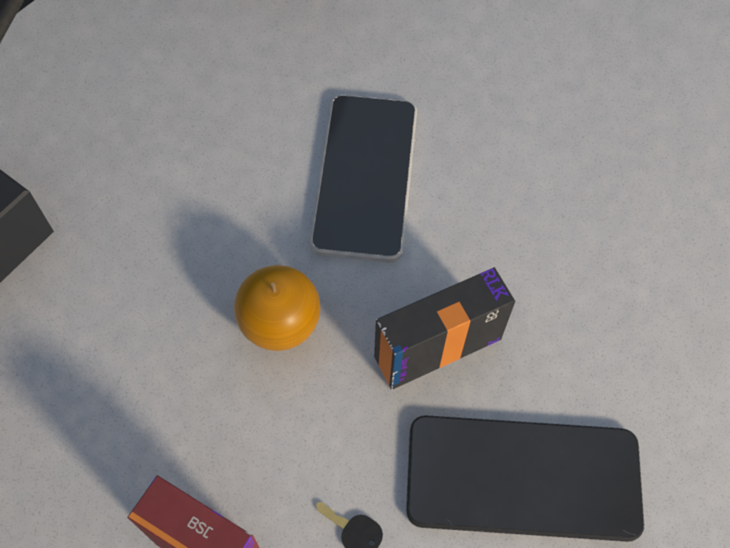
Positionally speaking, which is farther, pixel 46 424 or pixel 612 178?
pixel 612 178

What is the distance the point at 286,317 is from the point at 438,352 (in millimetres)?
105

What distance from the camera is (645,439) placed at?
0.633m

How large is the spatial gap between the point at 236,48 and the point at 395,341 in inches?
12.88

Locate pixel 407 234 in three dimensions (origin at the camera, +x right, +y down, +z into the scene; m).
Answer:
(0.032, -0.030, 0.702)

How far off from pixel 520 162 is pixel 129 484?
0.380 m

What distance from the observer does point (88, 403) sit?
0.641 m

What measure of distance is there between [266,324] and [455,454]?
0.504 ft

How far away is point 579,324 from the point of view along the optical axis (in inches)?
26.39

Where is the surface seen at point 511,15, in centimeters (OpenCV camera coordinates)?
(12.7, -22.4, 79.9)

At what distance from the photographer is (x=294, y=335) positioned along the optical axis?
2.047ft

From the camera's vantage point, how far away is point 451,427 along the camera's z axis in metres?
0.627

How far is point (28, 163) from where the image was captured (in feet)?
2.386

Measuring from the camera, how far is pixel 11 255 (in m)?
0.672

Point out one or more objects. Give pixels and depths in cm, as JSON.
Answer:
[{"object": "box", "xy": [442, 327], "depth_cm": 59.4}, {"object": "phone", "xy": [525, 479], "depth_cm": 61.2}]

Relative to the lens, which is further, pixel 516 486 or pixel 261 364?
pixel 261 364

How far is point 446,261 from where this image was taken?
692mm

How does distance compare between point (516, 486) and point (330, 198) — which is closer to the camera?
point (516, 486)
